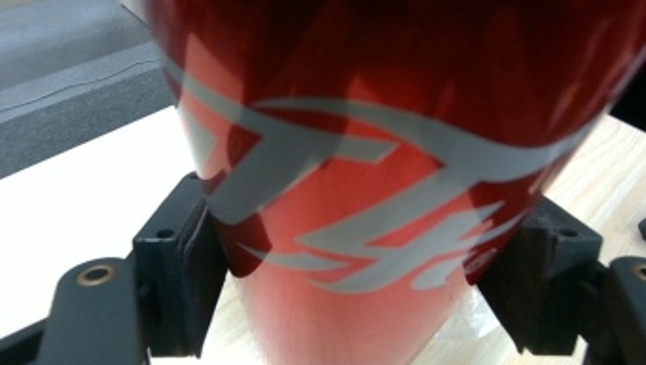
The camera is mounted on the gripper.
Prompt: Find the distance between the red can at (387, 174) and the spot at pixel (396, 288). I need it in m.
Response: 0.028 meters.

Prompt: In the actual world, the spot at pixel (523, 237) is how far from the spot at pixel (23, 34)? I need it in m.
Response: 2.158 meters.

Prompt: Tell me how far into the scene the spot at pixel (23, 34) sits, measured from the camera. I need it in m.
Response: 1.677 meters.

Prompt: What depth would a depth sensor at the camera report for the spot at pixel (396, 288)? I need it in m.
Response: 0.070 meters.

